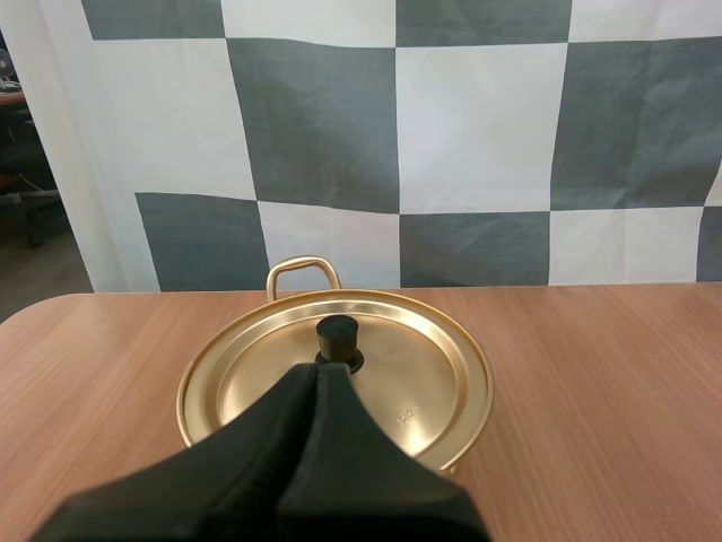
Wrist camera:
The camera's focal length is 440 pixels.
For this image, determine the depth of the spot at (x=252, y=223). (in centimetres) Estimated at 50.0cm.
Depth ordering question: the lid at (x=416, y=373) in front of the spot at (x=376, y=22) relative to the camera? Yes
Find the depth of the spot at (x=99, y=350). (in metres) The depth is 0.391m.
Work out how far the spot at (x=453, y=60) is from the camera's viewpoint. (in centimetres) Roughly 40.9cm.
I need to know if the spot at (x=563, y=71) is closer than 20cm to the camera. No
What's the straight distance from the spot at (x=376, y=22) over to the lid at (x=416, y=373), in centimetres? Close to 32.7cm.
